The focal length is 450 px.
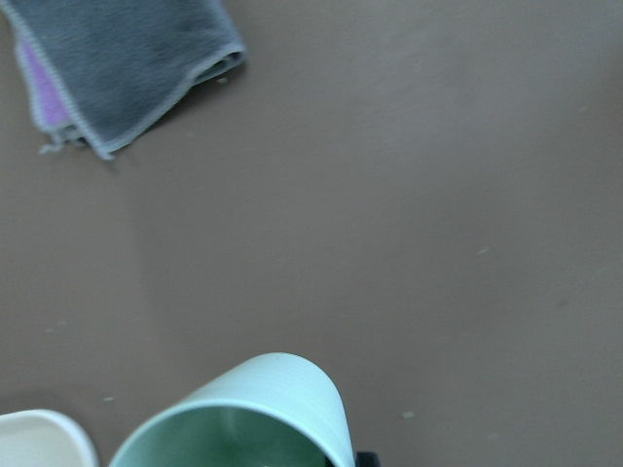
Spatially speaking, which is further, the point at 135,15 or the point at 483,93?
the point at 135,15

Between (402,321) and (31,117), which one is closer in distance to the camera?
(402,321)

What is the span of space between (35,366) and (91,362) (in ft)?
0.12

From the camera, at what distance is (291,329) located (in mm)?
243

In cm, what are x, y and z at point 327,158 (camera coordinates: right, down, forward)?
(0.8, -4.1, 25.0)

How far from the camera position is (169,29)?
0.26 m

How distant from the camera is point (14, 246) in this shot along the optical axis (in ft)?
0.89

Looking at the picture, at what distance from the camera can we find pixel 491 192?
0.775 ft

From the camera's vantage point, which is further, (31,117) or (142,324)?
(31,117)

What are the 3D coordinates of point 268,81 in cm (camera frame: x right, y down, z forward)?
(-2.6, -8.7, 25.9)

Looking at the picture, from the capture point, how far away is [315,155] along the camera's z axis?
0.824ft

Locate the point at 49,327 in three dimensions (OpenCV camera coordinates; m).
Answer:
(-0.154, 0.056, 0.263)

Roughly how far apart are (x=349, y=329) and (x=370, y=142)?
0.335 ft

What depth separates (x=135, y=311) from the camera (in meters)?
0.26

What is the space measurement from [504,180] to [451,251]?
47 mm

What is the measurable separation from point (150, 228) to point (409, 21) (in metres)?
0.19

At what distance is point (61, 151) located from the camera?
273 millimetres

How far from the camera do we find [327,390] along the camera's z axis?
22.1 centimetres

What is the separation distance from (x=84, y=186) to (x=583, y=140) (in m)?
0.28

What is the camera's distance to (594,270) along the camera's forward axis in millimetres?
226
